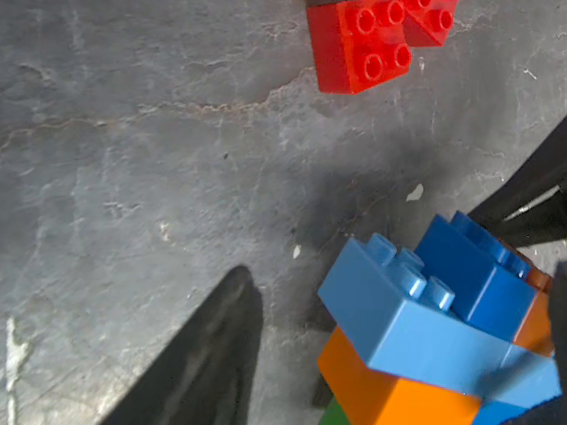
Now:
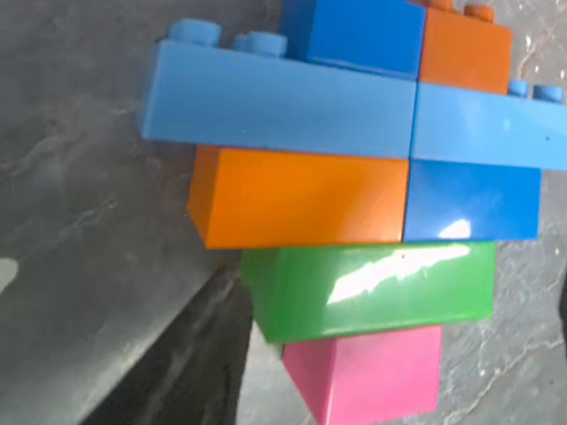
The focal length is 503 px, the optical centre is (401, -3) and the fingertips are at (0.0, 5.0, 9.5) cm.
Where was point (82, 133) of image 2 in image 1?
[237, 303]
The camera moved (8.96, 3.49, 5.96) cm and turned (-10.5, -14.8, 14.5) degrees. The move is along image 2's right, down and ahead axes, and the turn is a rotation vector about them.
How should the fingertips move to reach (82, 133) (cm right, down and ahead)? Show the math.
In image 1: (237, 303)
Lens distortion: small
With the camera's turn undone = (237, 303) rotated by (10.5, 14.8, -14.5) degrees = (440, 194)
Shift in x = 440 - 82 = 358 px
Pixels from centre = 440 - 401 = 39 px
Depth = (focal length × move right - pixels from centre × move ahead) / shift = (503 × 8.96 - 39 × 5.96) / 358 = (4506.88 - 232.44) / 358 = 4274.44 / 358 = 11.9 cm
Right of the camera ≈ -7.5 cm
Down from the camera ≈ 3.0 cm
Offset = (right, down, depth) - fingertips = (-7.5, 3.0, 11.9) - (0.0, 5.0, 9.5) = (-7.5, -2.0, 2.4) cm
Would the fingertips close on that exact spot? no
